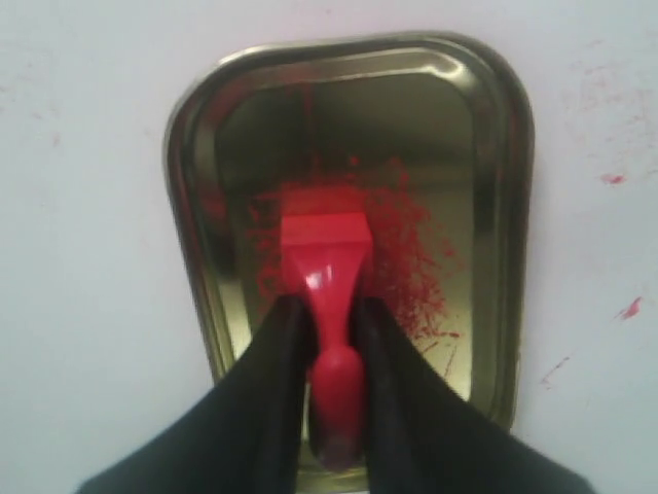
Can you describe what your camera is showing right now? Dark gripper fingers are around a glossy red object over a shallow rectangular tray with red smears, on a pale surface with a few red marks.
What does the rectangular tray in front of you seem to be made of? Shiny metal
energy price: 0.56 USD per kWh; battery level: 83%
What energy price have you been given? 0.56 USD per kWh
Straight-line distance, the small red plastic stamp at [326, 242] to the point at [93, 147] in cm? roughly 6.3 cm
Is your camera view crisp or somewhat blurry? Somewhat blurry
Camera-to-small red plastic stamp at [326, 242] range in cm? roughly 11.4 cm
